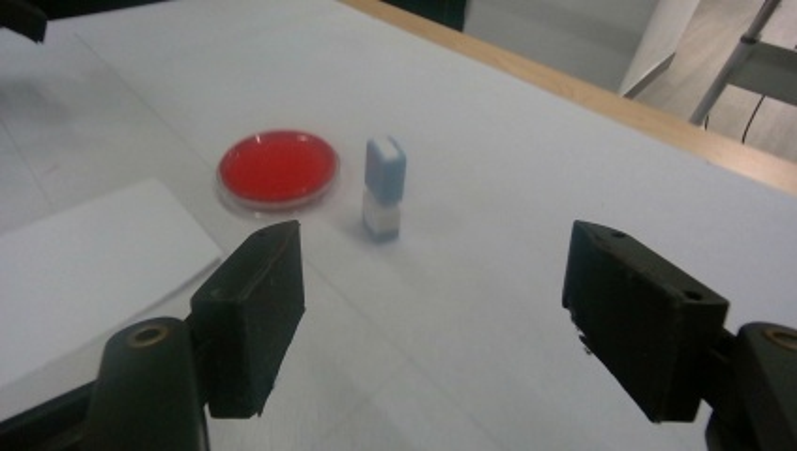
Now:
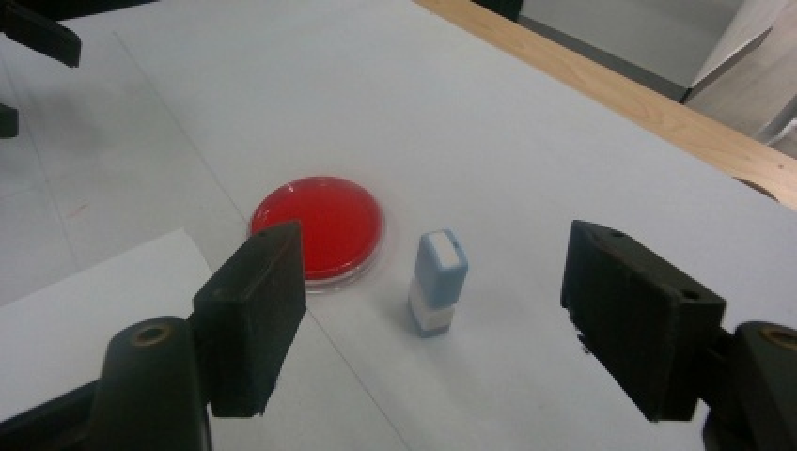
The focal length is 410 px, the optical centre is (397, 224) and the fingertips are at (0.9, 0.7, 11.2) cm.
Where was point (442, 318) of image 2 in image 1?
[391, 221]
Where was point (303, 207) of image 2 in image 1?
[266, 154]
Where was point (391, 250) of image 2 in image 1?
[346, 185]
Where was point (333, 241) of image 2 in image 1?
[292, 177]
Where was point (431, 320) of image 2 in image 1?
[381, 221]
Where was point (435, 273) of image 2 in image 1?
[380, 166]
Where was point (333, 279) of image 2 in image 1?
[292, 203]
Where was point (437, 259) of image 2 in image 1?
[380, 154]
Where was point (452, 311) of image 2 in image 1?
[398, 212]
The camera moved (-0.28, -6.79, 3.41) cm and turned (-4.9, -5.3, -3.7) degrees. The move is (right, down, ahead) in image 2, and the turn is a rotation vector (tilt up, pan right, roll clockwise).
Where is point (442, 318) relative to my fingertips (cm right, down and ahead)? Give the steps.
In image 1: (391, 221)
Lens distortion: small
With the camera's turn undone = (391, 221) rotated by (4.9, 5.3, 3.7) degrees = (430, 187)
Shift in y = 187 - 318 = -131 px
Pixels from centre = 187 - 224 = -37 px
Depth = (focal length × move down - pixels from centre × move ahead) / shift = (410 × (-6.79) - (-37) × 3.41) / (-131) = (-2783.9 - (-126.17)) / (-131) = -2657.73 / (-131) = 20.3 cm
Right of the camera = (x - centre x) × depth / focal length = (442 - 397) × 20.3 / 410 = 2.2 cm
Down from the camera = (y - centre y) × depth / focal length = (318 - 224) × 20.3 / 410 = 4.7 cm
Offset = (right, down, depth) - fingertips = (2.2, 4.7, 20.3) - (0.9, 0.7, 11.2) = (1.3, 4.0, 9.1) cm
Would the fingertips close on that exact spot? no
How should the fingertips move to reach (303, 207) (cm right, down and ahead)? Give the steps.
In image 1: (266, 154)
Lens distortion: small
With the camera's turn undone = (266, 154) rotated by (4.9, 5.3, 3.7) degrees = (310, 112)
Shift in y = 112 - 207 = -95 px
Pixels from centre = 112 - 224 = -112 px
Depth = (focal length × move down - pixels from centre × move ahead) / shift = (410 × (-6.79) - (-112) × 3.41) / (-95) = (-2783.9 - (-381.92)) / (-95) = -2401.98 / (-95) = 25.3 cm
Right of the camera = (x - centre x) × depth / focal length = (303 - 397) × 25.3 / 410 = -5.8 cm
Down from the camera = (y - centre y) × depth / focal length = (207 - 224) × 25.3 / 410 = -1.0 cm
Offset = (right, down, depth) - fingertips = (-5.8, -1.0, 25.3) - (0.9, 0.7, 11.2) = (-6.7, -1.7, 14.1) cm
Would the fingertips close on that exact spot? no
